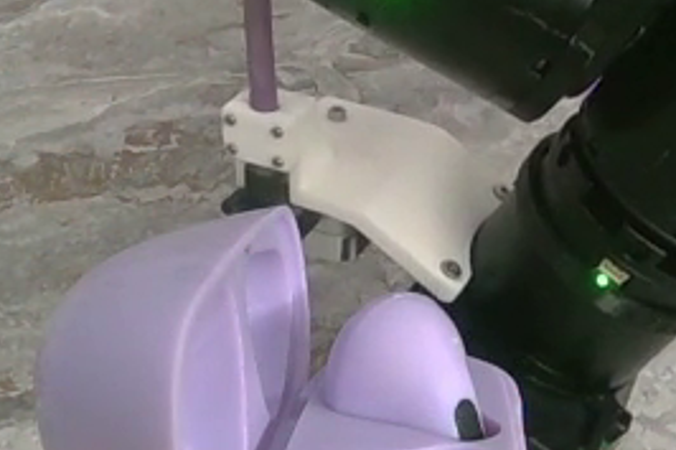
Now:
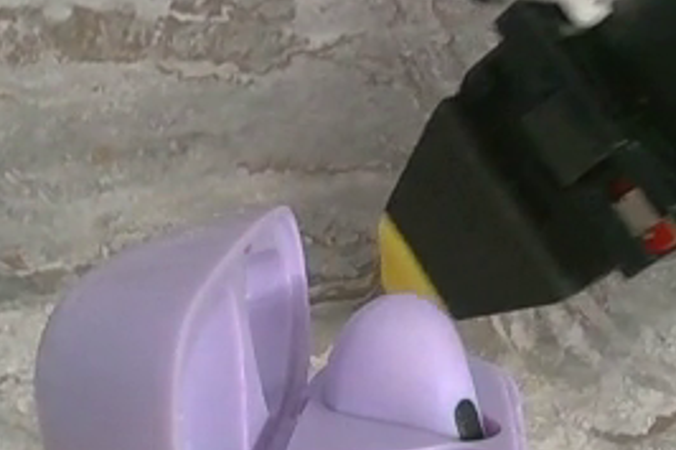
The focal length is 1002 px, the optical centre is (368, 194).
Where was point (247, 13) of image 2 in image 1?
[194, 138]
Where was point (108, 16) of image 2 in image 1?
[70, 158]
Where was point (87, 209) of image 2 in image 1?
hidden
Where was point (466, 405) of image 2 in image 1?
on the gripper
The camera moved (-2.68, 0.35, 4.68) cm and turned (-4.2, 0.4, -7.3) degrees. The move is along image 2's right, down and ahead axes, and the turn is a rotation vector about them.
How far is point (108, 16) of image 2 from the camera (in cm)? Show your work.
In image 1: (70, 158)
Lens distortion: small
Corrected for the turn = (70, 158) rotated by (4.2, -0.4, 7.3) degrees = (72, 46)
Disparity in x = 72 - 108 = -36 px
Pixels from centre = 72 - 368 = -296 px
Depth = (focal length * move right - pixels from centre * move ahead) / disparity = (1002 * (-2.68) - (-296) * 4.68) / (-36) = (-2685.36 - (-1385.28)) / (-36) = -1300.08 / (-36) = 36.1 cm
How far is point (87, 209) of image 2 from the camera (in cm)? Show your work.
In image 1: hidden, so can't triangulate
Depth ≈ 30.9 cm
